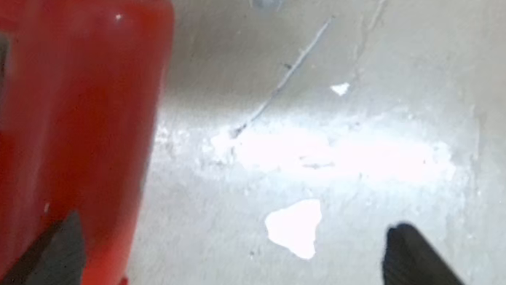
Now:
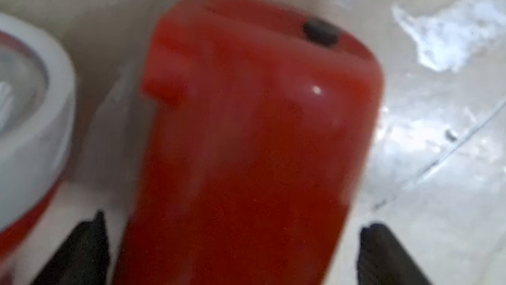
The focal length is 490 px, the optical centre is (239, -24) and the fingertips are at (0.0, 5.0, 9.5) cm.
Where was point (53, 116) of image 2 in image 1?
out of view
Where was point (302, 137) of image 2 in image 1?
[112, 51]
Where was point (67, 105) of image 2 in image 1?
out of view
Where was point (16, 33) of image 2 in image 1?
out of view
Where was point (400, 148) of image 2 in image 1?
[251, 78]
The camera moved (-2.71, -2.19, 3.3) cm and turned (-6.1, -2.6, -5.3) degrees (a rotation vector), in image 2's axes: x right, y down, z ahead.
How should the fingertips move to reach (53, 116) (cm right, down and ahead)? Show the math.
In image 1: out of view, so can't triangulate
Estimated depth ≈ 7.8 cm
Right of the camera = (x − centre x) × depth / focal length = (53 − 239) × 7.8 / 490 = -3.0 cm
Down from the camera = (y − centre y) × depth / focal length = (116 − (-24)) × 7.8 / 490 = 2.2 cm
From the fingertips = (right, down, depth) − fingertips = (-3.0, 2.2, 7.8) − (0.0, 5.0, 9.5) = (-3.0, -2.8, -1.7) cm
If I closed now, would that point be between the fingertips? no
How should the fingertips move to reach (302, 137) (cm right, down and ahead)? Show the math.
In image 1: (112, 51)
Lens distortion: small
Without the rotation = (112, 51) rotated by (6.1, 2.6, 5.3) degrees = (133, -13)
Parallax in x = 133 − 302 = -169 px
Pixels from centre = 133 − 239 = -106 px
Depth = (focal length × move right − pixels from centre × move ahead) / parallax = (490 × (-2.71) − (-106) × 3.3) / (-169) = (-1327.9 − (-349.8)) / (-169) = -978.1 / (-169) = 5.8 cm
Right of the camera = (x − centre x) × depth / focal length = (302 − 239) × 5.8 / 490 = 0.7 cm
Down from the camera = (y − centre y) × depth / focal length = (137 − (-24)) × 5.8 / 490 = 1.9 cm
From the fingertips = (right, down, depth) − fingertips = (0.7, 1.9, 5.8) − (0.0, 5.0, 9.5) = (0.7, -3.1, -3.7) cm
If I closed now, would that point be between the fingertips? no
